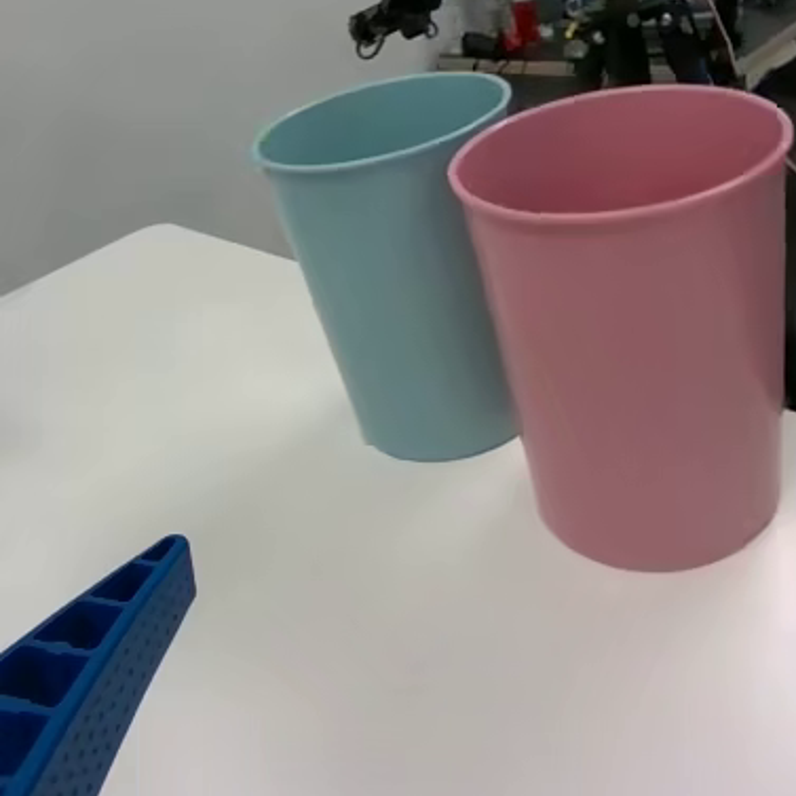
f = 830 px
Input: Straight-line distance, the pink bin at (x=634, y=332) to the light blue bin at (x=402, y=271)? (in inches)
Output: Around 6.7 inches.
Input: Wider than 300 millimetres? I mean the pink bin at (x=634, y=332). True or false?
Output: False.
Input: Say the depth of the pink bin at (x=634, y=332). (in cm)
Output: Around 36.7 centimetres.
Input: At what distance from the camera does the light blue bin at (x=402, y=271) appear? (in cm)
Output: Around 48.6 centimetres.
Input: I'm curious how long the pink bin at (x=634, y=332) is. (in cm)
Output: Around 26.3 centimetres.
